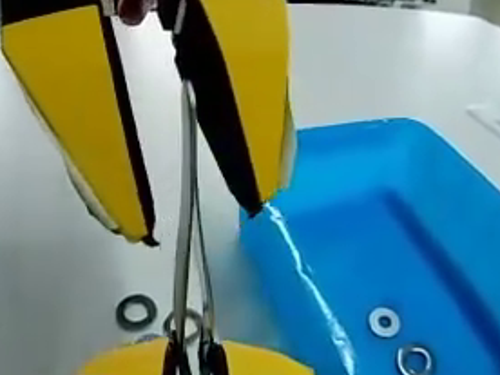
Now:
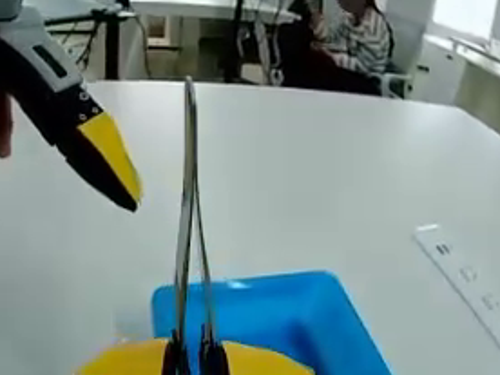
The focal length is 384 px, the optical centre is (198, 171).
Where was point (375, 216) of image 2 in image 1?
[428, 97]
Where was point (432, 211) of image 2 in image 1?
[479, 93]
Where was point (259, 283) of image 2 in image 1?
[345, 130]
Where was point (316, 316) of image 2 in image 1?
[410, 167]
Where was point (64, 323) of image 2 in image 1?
hidden
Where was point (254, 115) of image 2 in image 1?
hidden
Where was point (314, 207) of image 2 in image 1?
[365, 91]
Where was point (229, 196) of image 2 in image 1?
hidden
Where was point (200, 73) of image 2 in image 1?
hidden
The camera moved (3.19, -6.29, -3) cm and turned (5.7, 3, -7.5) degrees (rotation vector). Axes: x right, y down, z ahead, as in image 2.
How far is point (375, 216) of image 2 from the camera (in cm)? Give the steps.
Same point in image 1: (428, 97)
Lens distortion: too large to triangulate
Depth ≈ 39.8 cm
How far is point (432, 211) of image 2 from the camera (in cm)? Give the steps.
Same point in image 1: (479, 93)
Lens distortion: too large to triangulate
Depth ≈ 41.6 cm
